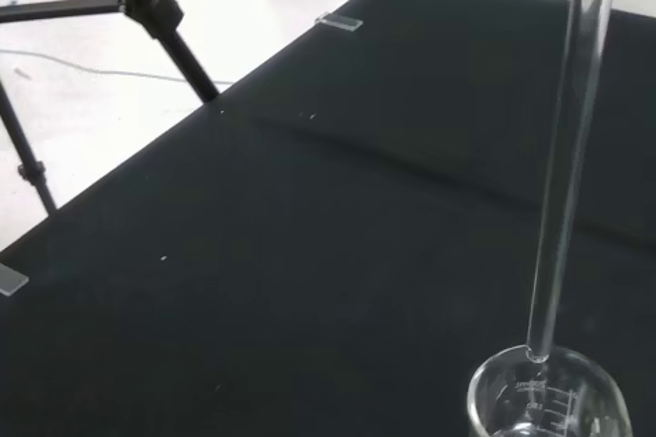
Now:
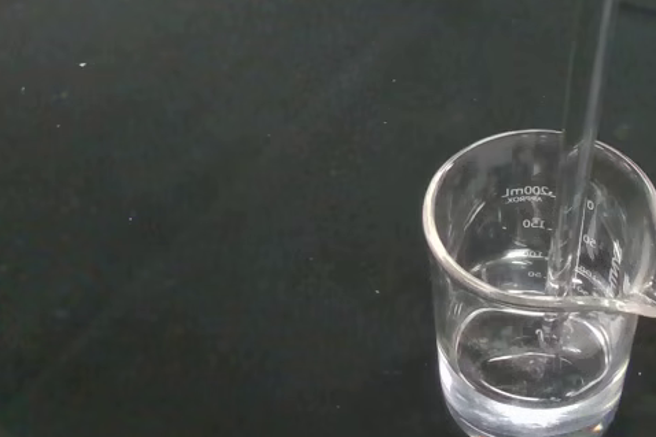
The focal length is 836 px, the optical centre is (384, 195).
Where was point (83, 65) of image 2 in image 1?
[163, 258]
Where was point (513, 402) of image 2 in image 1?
out of view
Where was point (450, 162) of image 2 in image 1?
[483, 365]
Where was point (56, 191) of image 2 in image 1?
[153, 365]
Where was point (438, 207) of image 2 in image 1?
[476, 398]
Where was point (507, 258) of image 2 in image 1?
[516, 429]
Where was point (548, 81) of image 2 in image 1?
[530, 284]
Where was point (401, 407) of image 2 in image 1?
out of view
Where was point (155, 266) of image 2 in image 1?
[238, 429]
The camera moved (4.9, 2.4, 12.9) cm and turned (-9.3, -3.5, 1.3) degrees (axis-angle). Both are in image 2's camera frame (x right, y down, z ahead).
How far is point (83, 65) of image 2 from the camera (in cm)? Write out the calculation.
Match in image 1: (163, 258)
Lens distortion: small
Without the rotation = (163, 258) rotated by (9.3, 3.5, -1.3) degrees = (217, 126)
Shift in x = 217 - 83 = 134 px
Pixels from centre = 217 - 384 = -167 px
Depth = (focal length * move right - pixels from centre * move ahead) / shift = (836 * 4.9 - (-167) * 12.9) / 134 = (4096.4 - (-2154.3)) / 134 = 6250.7 / 134 = 46.6 cm
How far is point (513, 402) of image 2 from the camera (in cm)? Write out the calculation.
Match in image 1: out of view, so can't triangulate
Depth by eye: about 26.6 cm
